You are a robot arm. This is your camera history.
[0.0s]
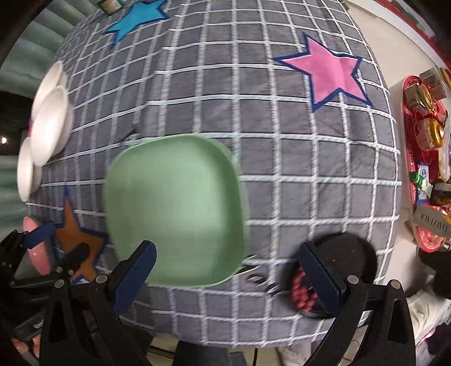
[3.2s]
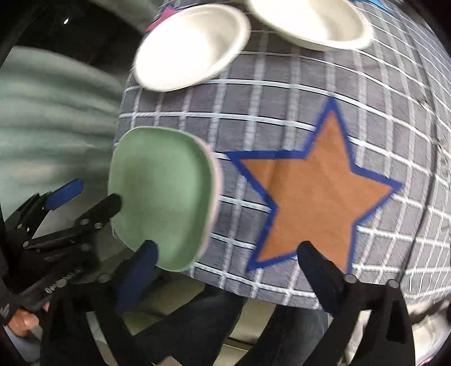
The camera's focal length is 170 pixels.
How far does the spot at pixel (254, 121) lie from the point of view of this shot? 7.6 in
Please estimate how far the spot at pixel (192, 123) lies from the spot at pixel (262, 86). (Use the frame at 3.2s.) 4.1 in
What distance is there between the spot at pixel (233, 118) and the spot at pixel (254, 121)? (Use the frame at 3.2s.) 1.1 in
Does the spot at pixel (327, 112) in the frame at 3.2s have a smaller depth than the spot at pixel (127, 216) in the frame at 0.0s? yes
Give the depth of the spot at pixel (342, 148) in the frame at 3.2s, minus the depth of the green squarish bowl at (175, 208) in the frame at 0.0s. -1.6 in
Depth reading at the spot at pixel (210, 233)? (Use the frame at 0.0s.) 7.9 in
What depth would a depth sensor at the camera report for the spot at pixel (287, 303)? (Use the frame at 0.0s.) 7.7 in
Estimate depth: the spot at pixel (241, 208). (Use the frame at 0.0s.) 7.9 in
